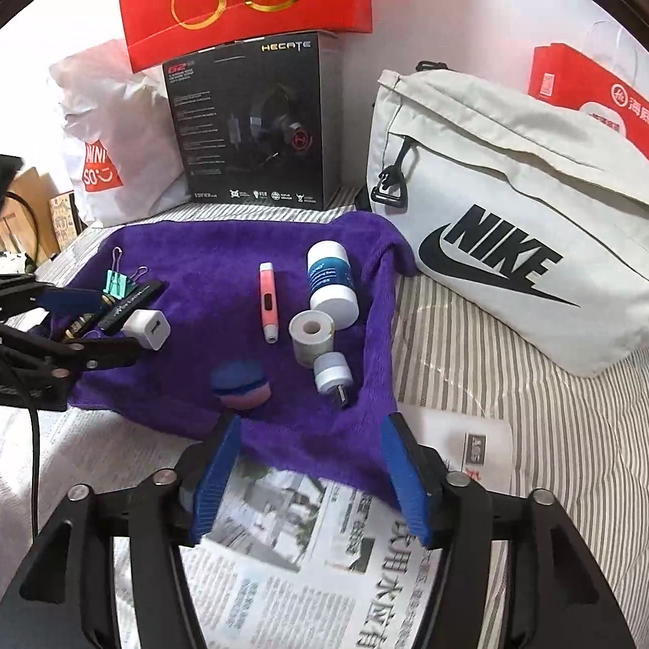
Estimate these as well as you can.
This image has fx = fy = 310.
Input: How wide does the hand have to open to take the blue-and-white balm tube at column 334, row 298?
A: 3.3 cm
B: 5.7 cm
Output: A
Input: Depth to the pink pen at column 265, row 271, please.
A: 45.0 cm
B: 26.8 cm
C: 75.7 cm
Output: B
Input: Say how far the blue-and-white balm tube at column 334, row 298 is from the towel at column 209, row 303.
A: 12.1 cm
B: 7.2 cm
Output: A
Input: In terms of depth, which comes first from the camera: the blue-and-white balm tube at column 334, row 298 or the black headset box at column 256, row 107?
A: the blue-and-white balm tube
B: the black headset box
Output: A
